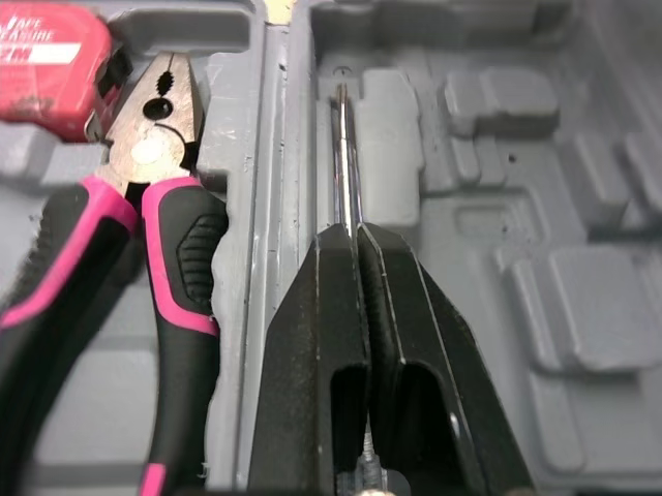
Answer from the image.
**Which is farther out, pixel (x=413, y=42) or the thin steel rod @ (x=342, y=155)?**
pixel (x=413, y=42)

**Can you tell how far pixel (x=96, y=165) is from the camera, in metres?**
approx. 0.119 metres

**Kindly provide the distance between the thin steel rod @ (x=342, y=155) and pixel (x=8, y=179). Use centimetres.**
approx. 9.7 centimetres

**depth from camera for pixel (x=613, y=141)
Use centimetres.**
approx. 12.6 centimetres

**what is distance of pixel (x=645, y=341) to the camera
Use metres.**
approx. 0.096 metres

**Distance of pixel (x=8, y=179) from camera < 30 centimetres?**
yep

